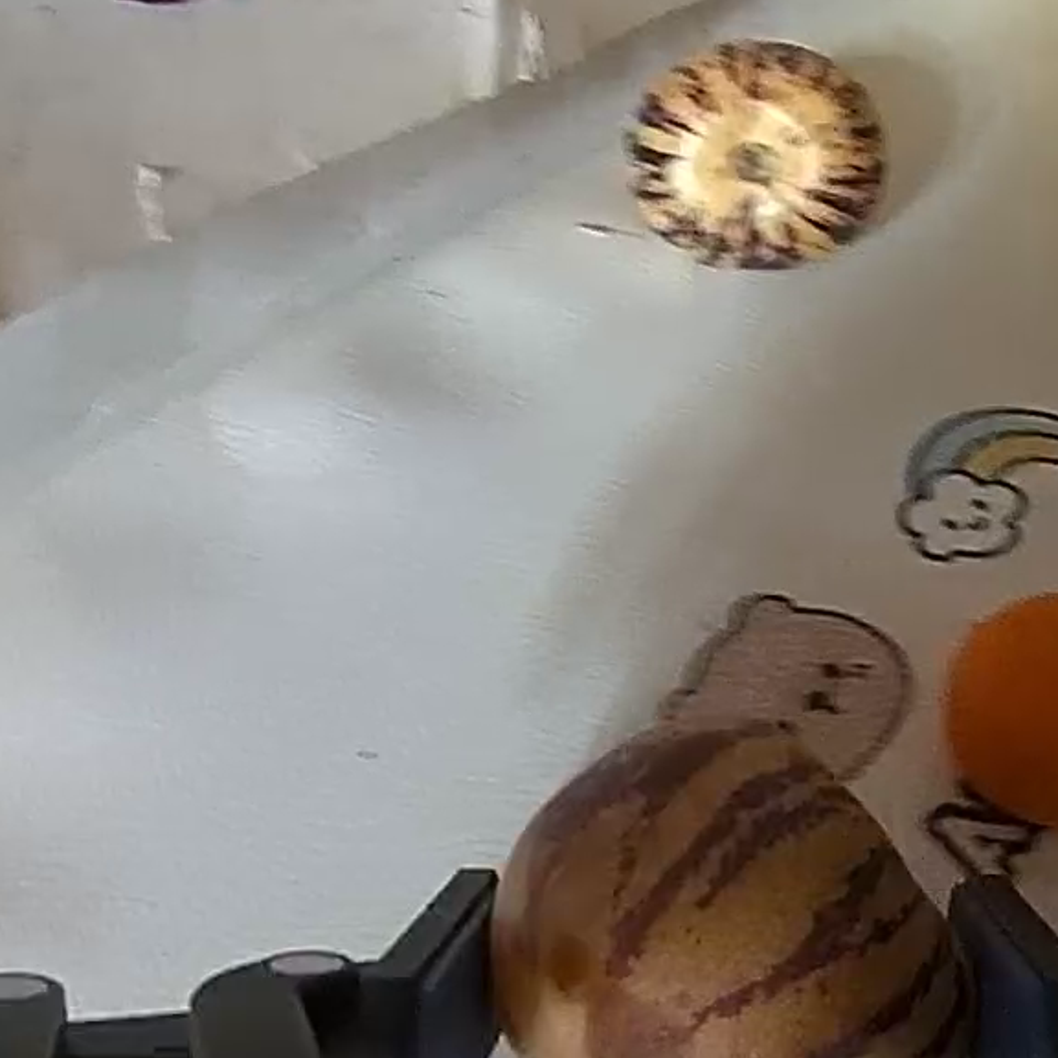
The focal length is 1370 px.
A horizontal line sweeps down the photo from the top edge. Which of the round striped melon at [755, 155] or the purple-striped melon at [733, 946] does it touch first?

the round striped melon

If you index the photo as a matrix with rows counted from the top, does the round striped melon at [755, 155] sit in a later row than the purple-striped melon at [733, 946]?

no

Suppose a toy car drives from the round striped melon at [755, 155] straight to the photo's left side. Does it have to cross the middle of the photo?

yes

